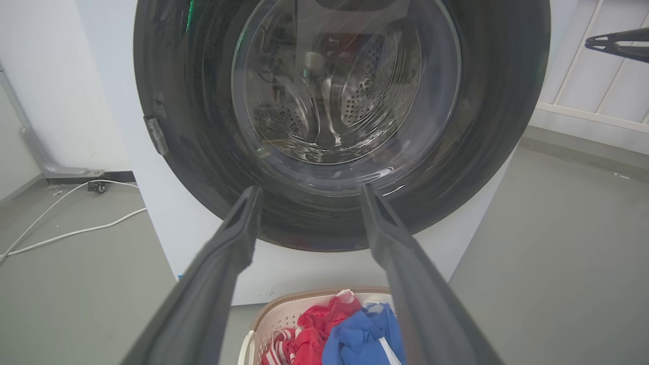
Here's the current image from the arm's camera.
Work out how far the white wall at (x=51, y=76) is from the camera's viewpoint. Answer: About 75.6 centimetres.
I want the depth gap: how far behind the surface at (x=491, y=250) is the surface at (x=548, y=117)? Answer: About 73.7 centimetres.
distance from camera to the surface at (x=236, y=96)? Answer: About 32.6 centimetres.
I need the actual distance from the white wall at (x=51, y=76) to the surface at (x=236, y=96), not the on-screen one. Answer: About 90.5 centimetres.
